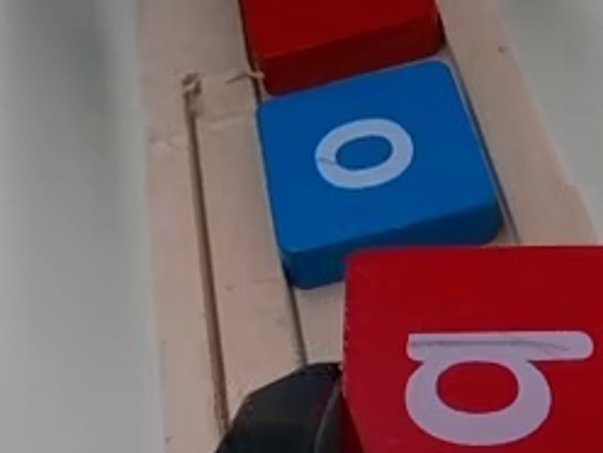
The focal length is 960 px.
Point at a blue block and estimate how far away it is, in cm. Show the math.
Pixel: (373, 157)
Opposite edges: (271, 198), (479, 146)
Span in pixels = sqrt((479 - 271)^2 + (198 - 146)^2) = 214 px
True span: about 2.8 cm
Distance from the camera = focal length * true span / span in pixels = 960 * 2.8 / 214 = 12.6 cm
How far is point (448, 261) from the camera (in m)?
0.106
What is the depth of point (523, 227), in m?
0.131
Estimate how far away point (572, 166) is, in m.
0.141
